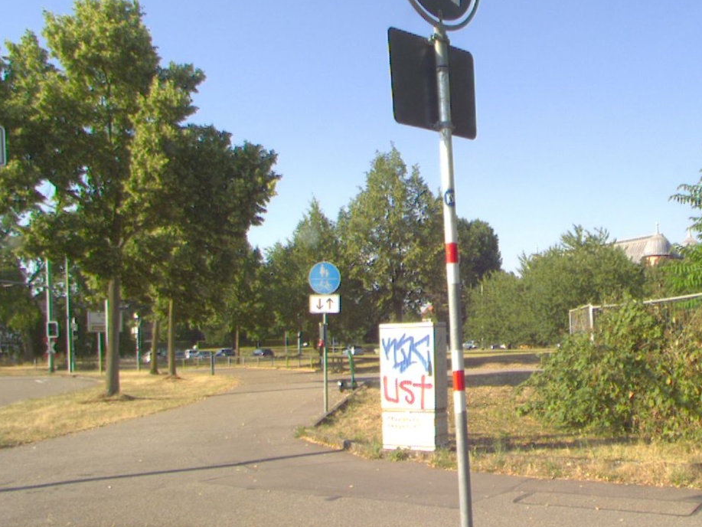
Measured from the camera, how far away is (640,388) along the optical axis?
34.6 feet

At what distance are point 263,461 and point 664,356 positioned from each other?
568 cm

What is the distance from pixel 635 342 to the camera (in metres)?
10.5

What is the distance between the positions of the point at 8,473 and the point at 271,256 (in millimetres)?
34488

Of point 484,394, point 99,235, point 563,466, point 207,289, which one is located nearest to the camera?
point 563,466

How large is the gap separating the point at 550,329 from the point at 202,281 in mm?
37245

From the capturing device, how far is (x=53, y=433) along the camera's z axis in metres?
13.5

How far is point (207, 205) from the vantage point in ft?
64.1

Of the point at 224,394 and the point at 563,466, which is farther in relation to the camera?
the point at 224,394

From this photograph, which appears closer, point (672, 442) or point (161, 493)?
point (161, 493)

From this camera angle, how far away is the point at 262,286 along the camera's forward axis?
51954 millimetres

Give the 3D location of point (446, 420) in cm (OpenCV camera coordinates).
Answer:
(112, 178, 871)

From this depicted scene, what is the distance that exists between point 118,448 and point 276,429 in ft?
8.12

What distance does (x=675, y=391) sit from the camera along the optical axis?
8.85 metres

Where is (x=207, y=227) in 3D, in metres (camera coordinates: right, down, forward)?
(-3.33, -0.77, 18.95)

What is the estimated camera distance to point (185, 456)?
1013cm

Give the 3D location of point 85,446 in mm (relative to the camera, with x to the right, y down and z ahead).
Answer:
(-3883, 2631, 11746)

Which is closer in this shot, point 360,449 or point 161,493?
point 161,493

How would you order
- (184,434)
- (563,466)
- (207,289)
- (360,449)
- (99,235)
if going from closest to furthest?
(563,466) → (360,449) → (184,434) → (99,235) → (207,289)

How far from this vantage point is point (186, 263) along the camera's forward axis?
2831 cm

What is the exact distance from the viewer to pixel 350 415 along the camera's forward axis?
1376 centimetres

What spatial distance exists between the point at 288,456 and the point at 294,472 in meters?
1.22

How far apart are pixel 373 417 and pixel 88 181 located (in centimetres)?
1021
